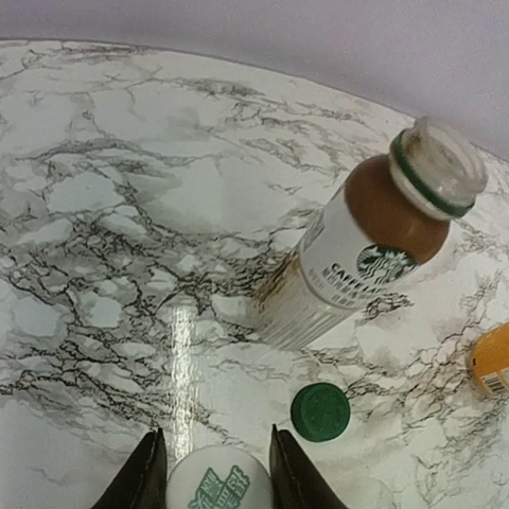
### Which of the white cap near 220,486 or the dark green cap near 319,410 would come nearer the other if slid leftward in the camera's view?
the dark green cap

### Seen from the camera, is the motion right or left when the hand shifts sideways from where the white cap near 220,486 is to where the dark green cap near 319,410 is?
right

